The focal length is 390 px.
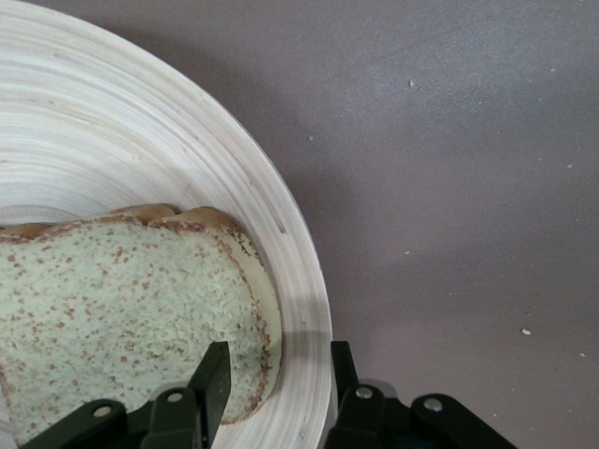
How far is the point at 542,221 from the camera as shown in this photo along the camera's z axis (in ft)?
0.662

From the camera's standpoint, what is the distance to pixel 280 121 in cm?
19.2

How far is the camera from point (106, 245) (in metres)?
0.171

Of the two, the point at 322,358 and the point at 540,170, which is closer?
the point at 322,358

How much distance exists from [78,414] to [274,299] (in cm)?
8.4

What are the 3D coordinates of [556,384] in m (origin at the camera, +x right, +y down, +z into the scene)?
(0.151, 0.093, 0.221)

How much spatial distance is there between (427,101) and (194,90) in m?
0.113

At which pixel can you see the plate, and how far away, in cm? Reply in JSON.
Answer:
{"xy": [105, 111], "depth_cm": 16.3}

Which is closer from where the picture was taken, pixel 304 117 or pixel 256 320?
pixel 256 320

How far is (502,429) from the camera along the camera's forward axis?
22.7 cm

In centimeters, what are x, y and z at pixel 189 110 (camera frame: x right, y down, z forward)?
(-4.4, -4.6, 15.3)

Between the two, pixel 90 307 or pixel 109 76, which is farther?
pixel 90 307

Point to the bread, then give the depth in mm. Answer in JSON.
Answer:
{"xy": [113, 309], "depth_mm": 178}

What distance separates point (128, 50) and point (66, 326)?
0.423 feet

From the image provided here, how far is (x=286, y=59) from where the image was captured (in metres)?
0.187

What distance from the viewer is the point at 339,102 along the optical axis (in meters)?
0.190

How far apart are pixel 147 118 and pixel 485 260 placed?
0.598 feet

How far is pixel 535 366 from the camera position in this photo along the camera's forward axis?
218 millimetres

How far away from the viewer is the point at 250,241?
6.68 inches
